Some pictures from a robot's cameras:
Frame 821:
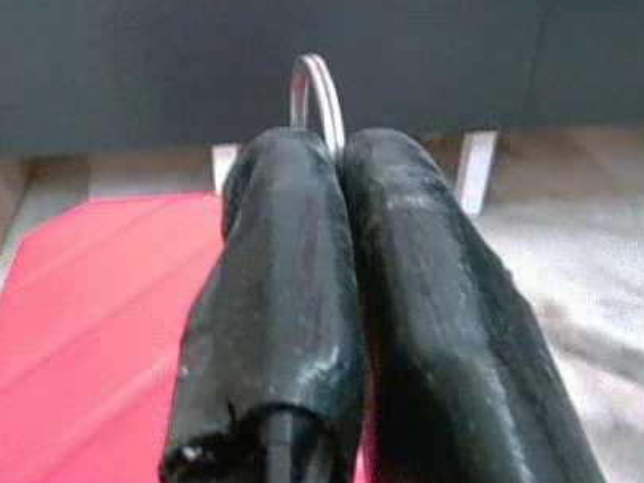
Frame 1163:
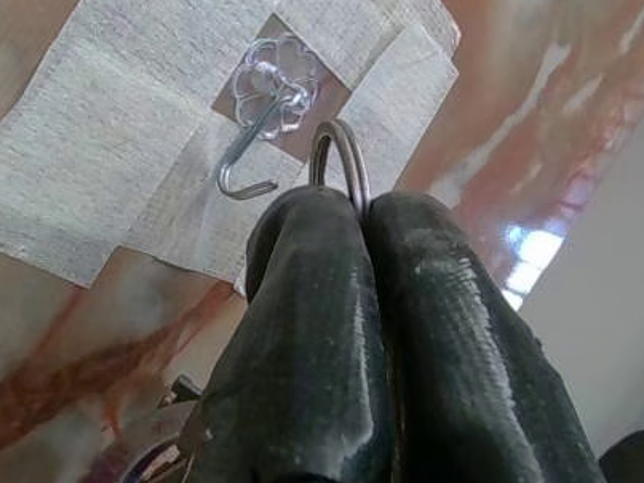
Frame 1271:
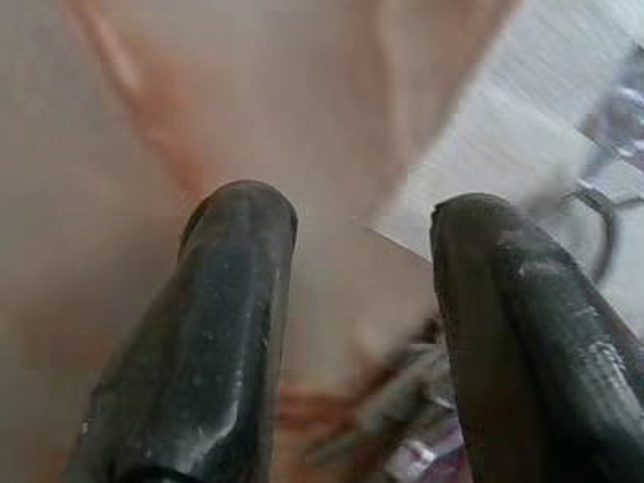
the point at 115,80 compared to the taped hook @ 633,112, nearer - the point at 115,80
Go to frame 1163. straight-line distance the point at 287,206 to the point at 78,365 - 0.080 metres
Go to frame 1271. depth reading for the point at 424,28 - 0.129 metres
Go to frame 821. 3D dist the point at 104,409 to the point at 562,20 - 0.765 metres
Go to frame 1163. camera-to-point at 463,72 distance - 0.188 metres
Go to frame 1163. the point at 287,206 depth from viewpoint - 0.091 metres
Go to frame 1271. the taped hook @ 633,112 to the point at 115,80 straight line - 0.129 metres
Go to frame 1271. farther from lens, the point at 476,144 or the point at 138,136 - the point at 476,144
